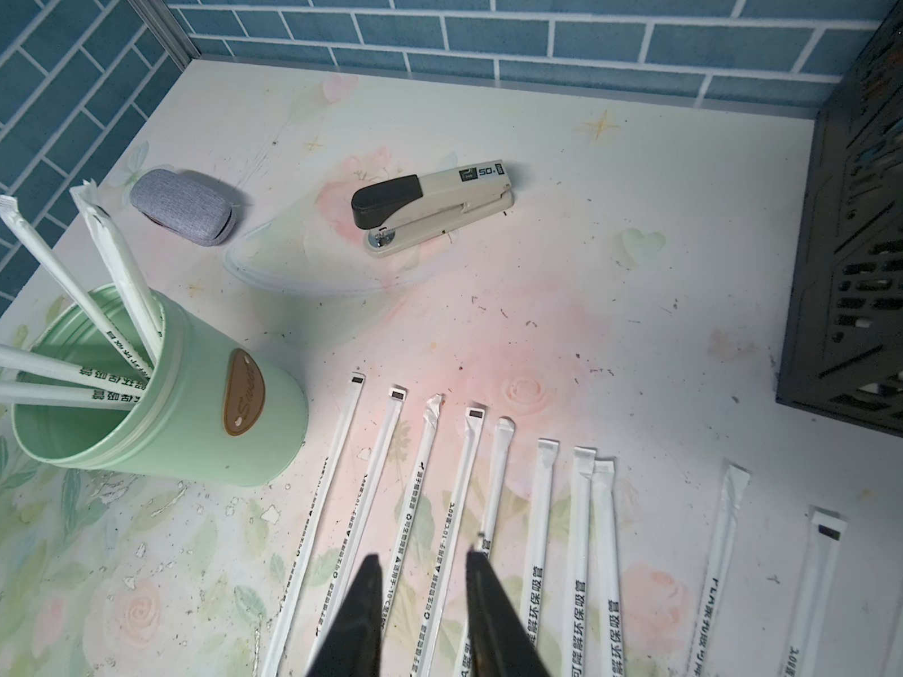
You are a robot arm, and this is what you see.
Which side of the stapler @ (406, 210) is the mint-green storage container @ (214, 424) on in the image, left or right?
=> left
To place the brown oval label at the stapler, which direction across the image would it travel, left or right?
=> right
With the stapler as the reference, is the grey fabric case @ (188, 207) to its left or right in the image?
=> left
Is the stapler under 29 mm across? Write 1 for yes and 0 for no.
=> 0
